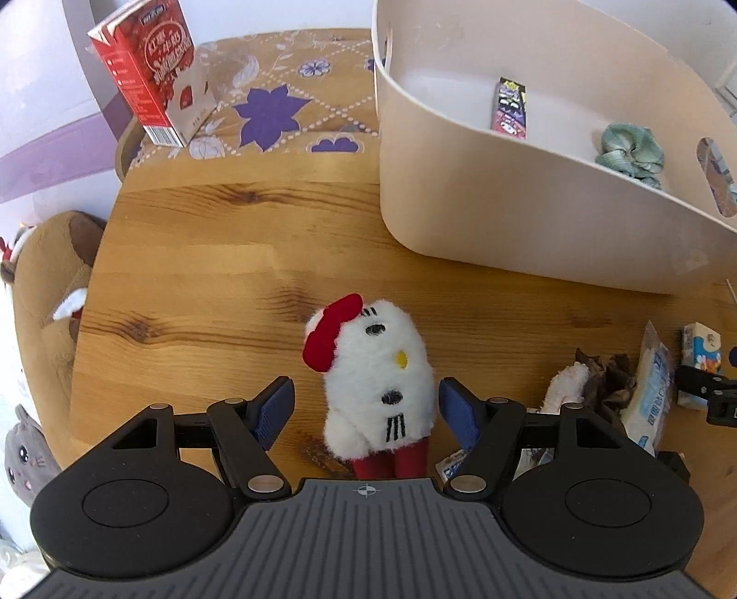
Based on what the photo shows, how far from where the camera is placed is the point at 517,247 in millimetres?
148

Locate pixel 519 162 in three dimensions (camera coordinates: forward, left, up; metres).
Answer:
(0.091, -0.049, 0.043)

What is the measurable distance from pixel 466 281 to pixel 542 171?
11.2 centimetres

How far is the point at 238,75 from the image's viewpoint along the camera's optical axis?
10.90 inches

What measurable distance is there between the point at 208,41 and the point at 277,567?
49.1cm

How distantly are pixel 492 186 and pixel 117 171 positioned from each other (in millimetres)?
325

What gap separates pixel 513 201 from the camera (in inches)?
4.45

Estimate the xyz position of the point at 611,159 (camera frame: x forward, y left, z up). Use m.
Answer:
(0.208, -0.205, 0.116)

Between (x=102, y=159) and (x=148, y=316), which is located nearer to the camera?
(x=148, y=316)

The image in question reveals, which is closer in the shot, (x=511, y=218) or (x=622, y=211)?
(x=622, y=211)

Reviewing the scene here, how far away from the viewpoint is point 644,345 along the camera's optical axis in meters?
0.17

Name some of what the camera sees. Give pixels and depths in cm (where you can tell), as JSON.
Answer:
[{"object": "purple packet", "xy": [510, 105], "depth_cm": 22.2}, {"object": "red bow", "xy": [327, 338]}, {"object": "beige bin", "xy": [484, 194], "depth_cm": 11.5}, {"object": "red carton", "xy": [152, 74], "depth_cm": 17.2}, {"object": "green scrunchie", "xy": [631, 150], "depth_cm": 19.9}]

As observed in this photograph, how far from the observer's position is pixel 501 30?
190 millimetres

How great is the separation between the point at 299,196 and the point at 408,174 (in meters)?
0.12

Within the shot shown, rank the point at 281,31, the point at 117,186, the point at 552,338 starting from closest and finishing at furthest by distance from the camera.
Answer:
1. the point at 552,338
2. the point at 281,31
3. the point at 117,186

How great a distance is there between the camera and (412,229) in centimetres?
16.5

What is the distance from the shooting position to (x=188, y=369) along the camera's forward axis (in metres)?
0.19

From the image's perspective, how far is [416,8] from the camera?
7.15 inches
